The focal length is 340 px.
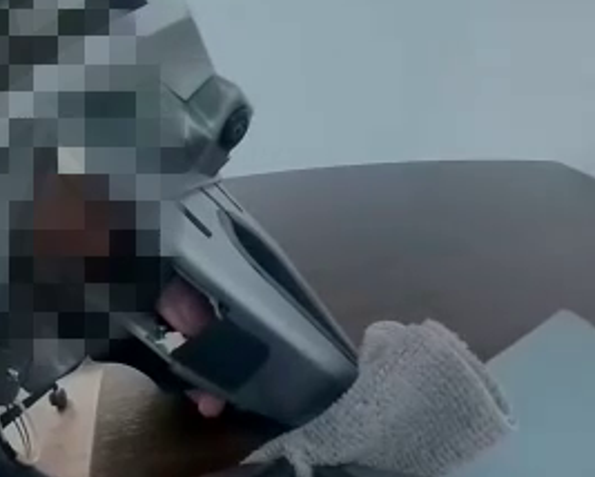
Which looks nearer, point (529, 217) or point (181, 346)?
point (181, 346)

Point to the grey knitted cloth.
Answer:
(413,386)

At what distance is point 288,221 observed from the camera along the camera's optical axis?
34.1 centimetres

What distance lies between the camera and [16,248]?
81 millimetres

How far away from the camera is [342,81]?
59.8 cm

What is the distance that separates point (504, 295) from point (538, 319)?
1.23 inches

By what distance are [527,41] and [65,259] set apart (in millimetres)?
877

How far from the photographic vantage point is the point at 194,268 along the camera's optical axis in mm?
96

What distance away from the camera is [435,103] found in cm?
62.3

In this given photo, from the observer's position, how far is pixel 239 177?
478mm

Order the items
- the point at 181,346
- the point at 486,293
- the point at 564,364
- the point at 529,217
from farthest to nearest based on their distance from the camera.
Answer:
the point at 529,217 > the point at 486,293 > the point at 564,364 > the point at 181,346

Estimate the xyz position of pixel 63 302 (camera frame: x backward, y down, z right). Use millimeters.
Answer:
(-93, 18, -74)

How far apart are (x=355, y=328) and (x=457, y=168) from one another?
42.7cm

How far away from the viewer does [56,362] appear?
10.3 centimetres

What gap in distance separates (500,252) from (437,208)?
10.4cm

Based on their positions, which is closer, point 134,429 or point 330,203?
point 134,429

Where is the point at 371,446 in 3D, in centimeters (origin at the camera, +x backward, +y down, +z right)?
(-8.3, 5.9, 2.1)

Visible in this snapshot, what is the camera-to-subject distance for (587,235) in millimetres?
317
